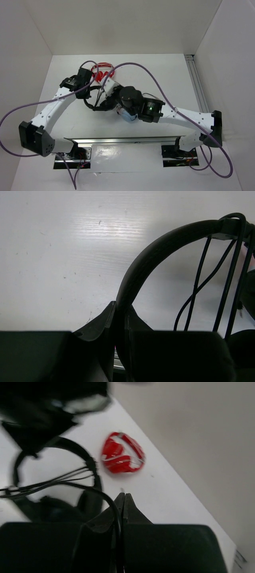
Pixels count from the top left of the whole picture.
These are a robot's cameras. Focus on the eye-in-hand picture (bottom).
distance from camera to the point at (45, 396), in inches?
Around 5.9 in.
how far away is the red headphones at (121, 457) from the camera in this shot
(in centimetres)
Around 51.8 cm.
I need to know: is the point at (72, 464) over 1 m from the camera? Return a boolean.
False
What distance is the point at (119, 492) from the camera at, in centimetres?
Around 54.8 cm.
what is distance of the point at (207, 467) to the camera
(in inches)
Around 25.2 in.
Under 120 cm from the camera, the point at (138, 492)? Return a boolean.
True
